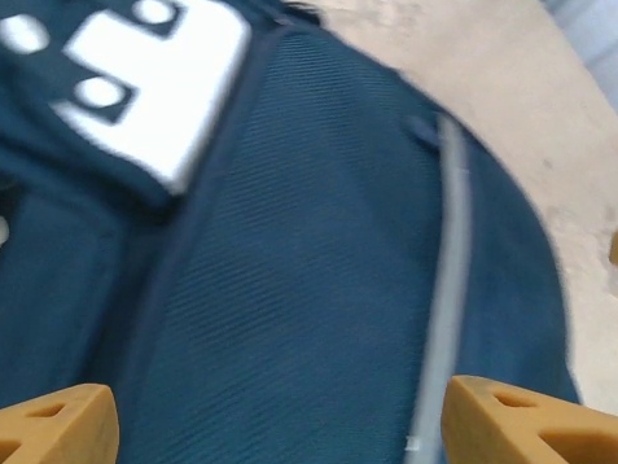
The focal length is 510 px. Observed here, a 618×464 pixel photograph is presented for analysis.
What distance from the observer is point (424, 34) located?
1.673 feet

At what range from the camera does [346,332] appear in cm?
18.4

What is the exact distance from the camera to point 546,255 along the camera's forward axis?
10.10 inches

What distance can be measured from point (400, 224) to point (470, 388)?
0.134 m

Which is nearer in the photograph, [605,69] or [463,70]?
[463,70]

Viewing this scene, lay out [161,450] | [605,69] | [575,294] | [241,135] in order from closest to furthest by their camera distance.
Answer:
[161,450] < [241,135] < [575,294] < [605,69]

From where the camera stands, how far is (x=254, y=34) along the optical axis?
24.6 cm

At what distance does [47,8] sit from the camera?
0.194m

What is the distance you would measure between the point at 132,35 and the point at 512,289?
20.1 cm

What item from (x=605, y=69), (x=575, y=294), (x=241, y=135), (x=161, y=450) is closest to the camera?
(x=161, y=450)

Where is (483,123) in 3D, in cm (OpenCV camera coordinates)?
(16.6, -10.4, 49.2)

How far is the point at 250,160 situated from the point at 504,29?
0.532 meters

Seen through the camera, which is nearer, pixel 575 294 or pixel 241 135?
pixel 241 135

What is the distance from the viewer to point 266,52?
226 millimetres

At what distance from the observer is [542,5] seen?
702mm

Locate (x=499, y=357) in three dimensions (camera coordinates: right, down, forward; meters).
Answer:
(0.077, 0.050, 0.211)

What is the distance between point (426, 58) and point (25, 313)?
440 millimetres

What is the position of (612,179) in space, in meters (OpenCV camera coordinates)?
(0.331, -0.058, 0.573)

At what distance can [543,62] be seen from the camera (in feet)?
2.036

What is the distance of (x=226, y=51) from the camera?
0.231 meters

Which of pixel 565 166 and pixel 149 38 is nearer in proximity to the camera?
pixel 149 38

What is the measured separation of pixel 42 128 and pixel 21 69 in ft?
0.079
